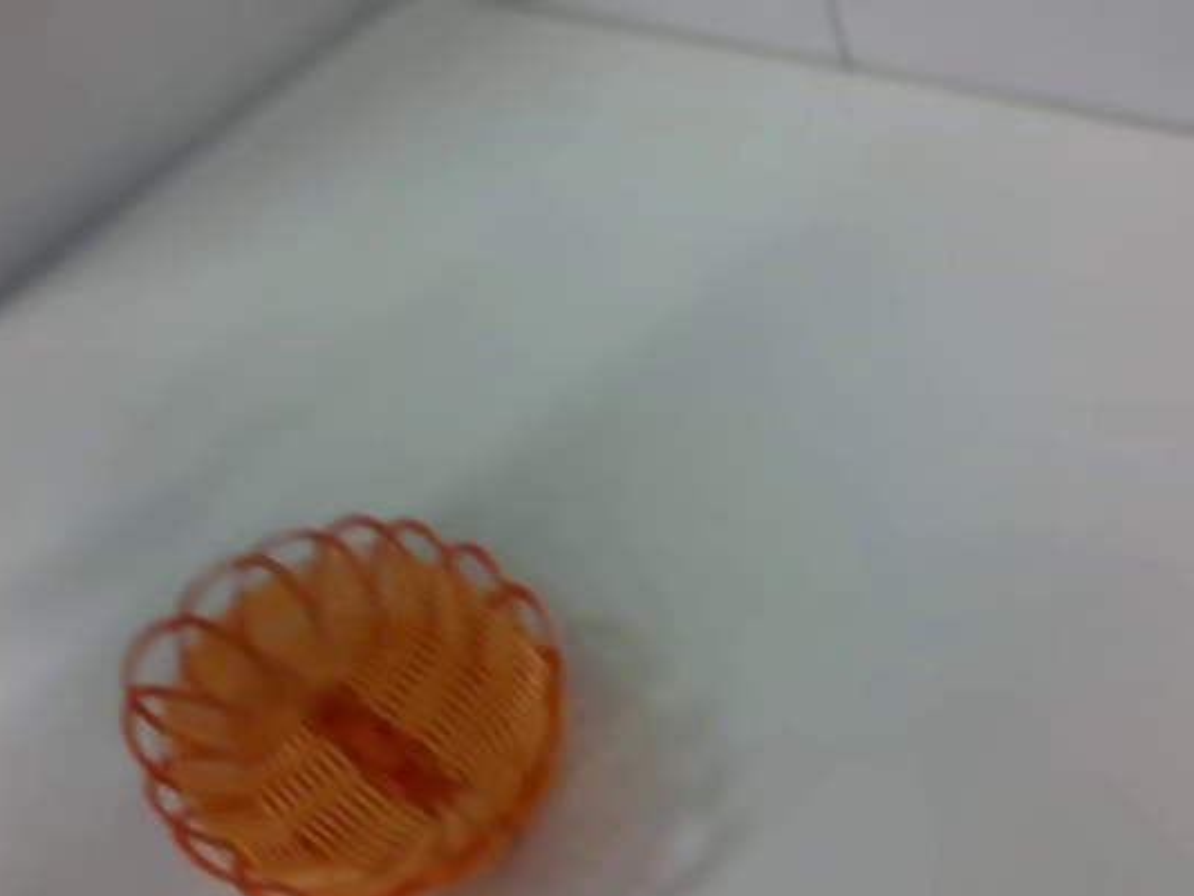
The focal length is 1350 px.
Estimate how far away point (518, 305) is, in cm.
59.7
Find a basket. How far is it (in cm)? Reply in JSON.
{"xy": [346, 706], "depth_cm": 46.4}
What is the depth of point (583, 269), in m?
0.59
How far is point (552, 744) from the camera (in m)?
0.42
